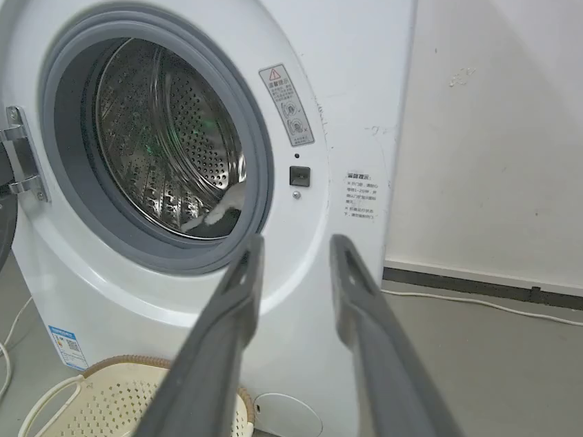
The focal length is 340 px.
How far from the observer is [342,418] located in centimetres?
48.5

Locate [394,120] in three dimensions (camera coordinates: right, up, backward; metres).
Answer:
(0.090, 0.086, -0.299)

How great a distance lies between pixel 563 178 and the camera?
749mm

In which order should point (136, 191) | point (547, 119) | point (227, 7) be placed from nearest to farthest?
point (227, 7) < point (136, 191) < point (547, 119)

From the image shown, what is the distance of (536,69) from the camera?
27.26 inches

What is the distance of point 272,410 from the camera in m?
0.526

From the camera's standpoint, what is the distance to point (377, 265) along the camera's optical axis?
1.176 ft

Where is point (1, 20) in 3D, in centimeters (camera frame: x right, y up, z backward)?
(-34.8, 23.9, -39.2)

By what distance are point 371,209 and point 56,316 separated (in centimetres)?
61.6

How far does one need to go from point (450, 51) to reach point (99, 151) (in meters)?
0.726

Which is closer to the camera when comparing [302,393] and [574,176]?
[302,393]

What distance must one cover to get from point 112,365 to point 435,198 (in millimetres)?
790

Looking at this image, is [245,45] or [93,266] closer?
[245,45]

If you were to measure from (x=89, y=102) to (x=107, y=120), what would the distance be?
4.7cm

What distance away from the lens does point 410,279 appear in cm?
97.3

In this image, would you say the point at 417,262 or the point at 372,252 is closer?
the point at 372,252

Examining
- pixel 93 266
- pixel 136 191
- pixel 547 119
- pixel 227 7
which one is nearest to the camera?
pixel 227 7

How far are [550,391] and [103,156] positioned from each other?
3.086ft

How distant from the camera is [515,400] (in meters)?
0.636

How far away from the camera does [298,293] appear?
40.9 centimetres

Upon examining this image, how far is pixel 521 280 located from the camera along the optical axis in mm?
859

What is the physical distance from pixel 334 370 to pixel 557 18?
779mm

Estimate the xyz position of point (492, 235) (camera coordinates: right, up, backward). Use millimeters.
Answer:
(505, -42, -848)
